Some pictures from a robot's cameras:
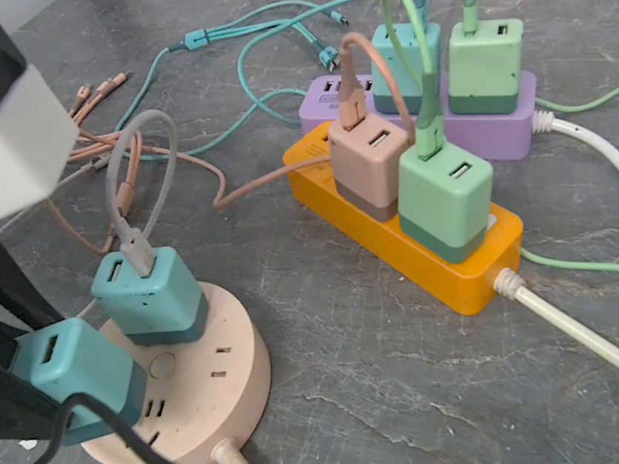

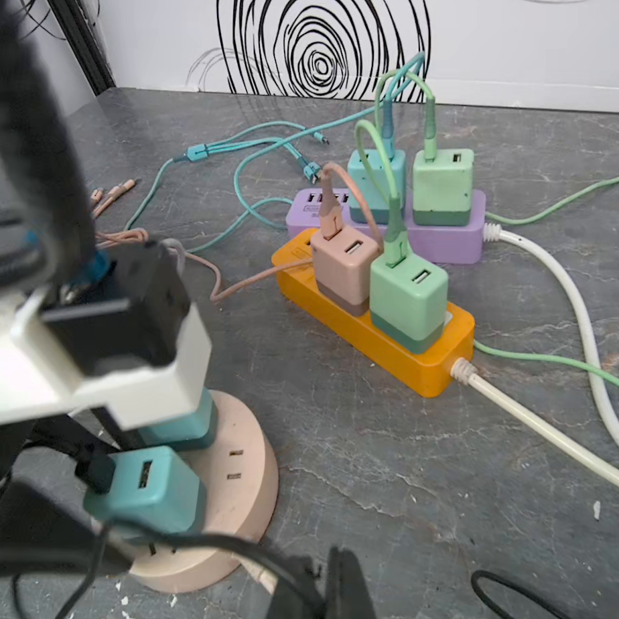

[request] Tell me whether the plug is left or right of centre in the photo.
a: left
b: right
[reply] b
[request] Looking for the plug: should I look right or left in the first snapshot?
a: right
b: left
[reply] b
